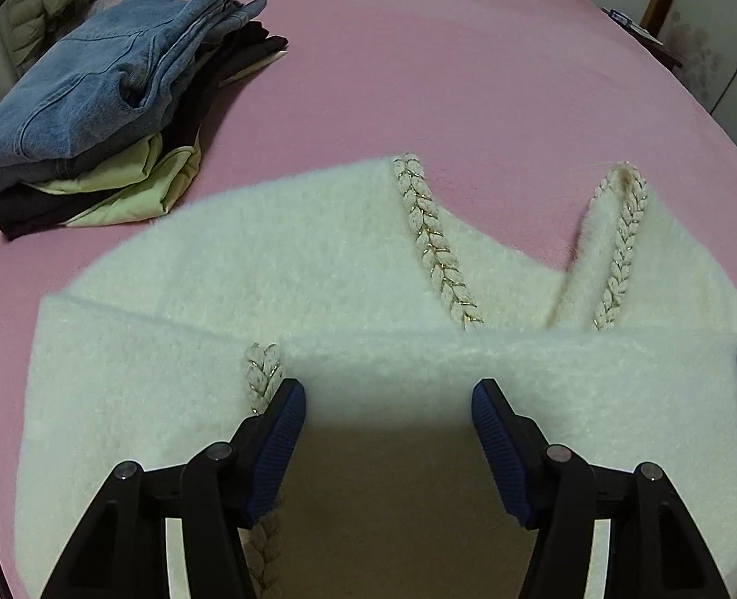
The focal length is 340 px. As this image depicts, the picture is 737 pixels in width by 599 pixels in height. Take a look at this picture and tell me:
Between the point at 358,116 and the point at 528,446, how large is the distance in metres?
0.25

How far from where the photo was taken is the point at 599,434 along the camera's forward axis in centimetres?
11.5

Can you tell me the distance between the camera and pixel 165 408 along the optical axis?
12.9cm

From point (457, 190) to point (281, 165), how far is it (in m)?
0.12

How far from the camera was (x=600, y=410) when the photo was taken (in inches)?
4.72

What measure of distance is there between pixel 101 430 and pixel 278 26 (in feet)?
1.65

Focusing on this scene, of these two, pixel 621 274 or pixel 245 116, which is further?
pixel 245 116

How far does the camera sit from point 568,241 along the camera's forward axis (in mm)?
187

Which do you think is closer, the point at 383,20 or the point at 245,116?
the point at 245,116

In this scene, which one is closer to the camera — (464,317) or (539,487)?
(539,487)

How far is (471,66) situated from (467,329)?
32.2 cm

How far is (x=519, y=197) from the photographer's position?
0.672ft

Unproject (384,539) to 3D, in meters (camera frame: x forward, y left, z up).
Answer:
(0.109, -0.006, -0.093)

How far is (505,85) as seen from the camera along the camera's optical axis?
0.29 metres

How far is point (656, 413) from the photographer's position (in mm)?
116

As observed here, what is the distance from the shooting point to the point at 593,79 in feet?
1.12

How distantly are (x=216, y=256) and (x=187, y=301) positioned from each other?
2.8cm

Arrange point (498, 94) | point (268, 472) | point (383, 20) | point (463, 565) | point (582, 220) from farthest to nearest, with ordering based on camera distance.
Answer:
point (383, 20), point (498, 94), point (582, 220), point (463, 565), point (268, 472)

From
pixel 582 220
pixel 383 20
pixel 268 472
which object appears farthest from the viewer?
pixel 383 20

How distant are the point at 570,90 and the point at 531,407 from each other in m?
0.40

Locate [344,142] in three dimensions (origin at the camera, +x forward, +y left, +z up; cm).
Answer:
(22.1, 1.7, 11.0)

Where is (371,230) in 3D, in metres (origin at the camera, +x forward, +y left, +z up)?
(0.166, -0.001, 0.034)

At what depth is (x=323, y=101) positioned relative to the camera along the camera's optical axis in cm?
24.8
